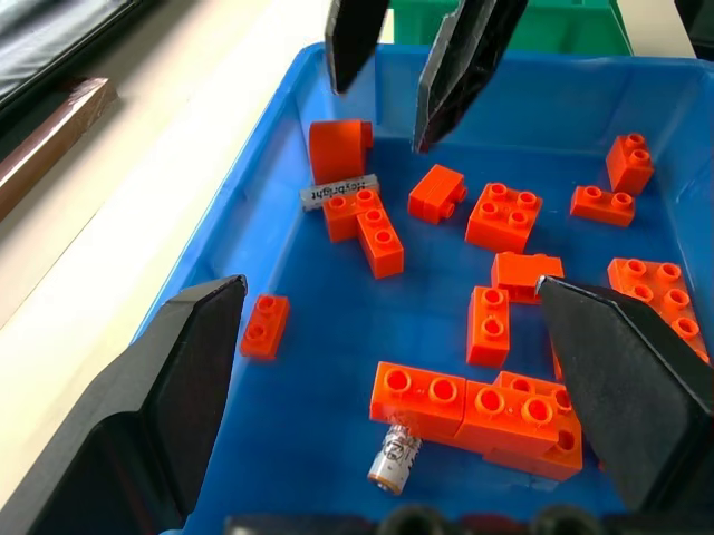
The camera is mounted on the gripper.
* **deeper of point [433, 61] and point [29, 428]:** point [29, 428]
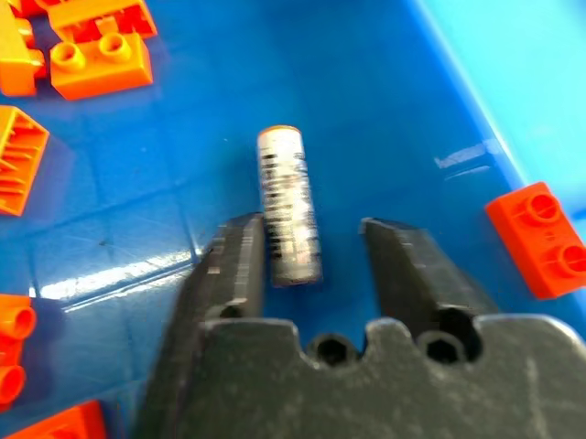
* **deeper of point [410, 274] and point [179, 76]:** point [179, 76]
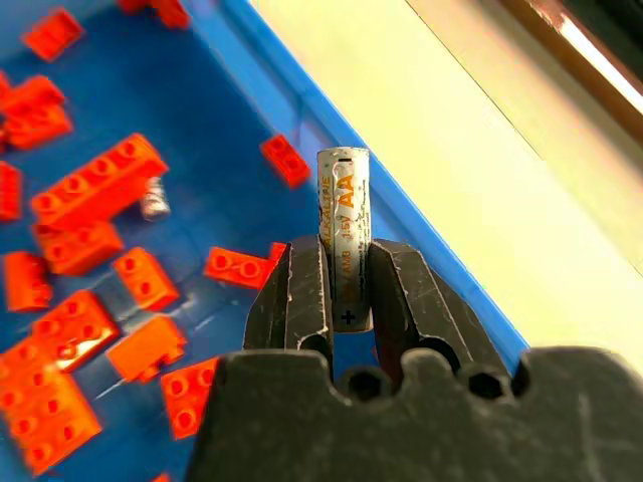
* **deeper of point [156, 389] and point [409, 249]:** point [156, 389]
